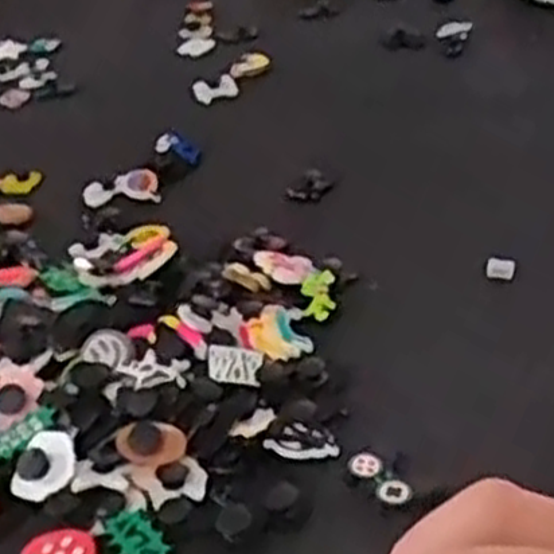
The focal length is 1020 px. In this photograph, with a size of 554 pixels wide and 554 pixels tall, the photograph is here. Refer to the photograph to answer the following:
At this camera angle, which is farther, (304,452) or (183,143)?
(183,143)

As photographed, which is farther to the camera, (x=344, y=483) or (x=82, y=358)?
(x=82, y=358)

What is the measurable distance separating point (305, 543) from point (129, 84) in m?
0.485

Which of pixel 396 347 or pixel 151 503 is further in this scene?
pixel 396 347

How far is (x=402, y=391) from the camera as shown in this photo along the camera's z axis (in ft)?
1.370

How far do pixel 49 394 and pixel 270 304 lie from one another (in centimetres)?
10.6

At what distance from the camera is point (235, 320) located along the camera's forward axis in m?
0.455

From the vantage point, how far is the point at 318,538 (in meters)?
0.348

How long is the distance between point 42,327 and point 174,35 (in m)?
0.433

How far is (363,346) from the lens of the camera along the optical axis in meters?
0.437

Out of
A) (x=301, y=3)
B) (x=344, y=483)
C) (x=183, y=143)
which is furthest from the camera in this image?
(x=301, y=3)

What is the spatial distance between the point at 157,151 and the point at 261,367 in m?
0.246

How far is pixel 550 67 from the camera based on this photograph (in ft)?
2.293

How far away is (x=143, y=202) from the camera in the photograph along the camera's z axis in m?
0.581

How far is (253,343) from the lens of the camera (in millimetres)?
442

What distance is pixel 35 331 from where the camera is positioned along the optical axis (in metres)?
0.446

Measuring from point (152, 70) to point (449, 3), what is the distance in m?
0.248

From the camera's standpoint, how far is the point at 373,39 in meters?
0.758

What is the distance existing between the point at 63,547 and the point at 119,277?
0.171m

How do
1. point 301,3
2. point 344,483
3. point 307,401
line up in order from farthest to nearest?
point 301,3
point 307,401
point 344,483

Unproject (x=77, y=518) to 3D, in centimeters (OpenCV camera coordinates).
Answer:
(-6.9, 8.3, 36.4)

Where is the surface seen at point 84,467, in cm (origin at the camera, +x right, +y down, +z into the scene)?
(-6.9, 6.8, 37.8)

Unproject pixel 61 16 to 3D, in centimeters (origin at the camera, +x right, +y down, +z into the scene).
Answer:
(-18.6, -22.4, 88.8)
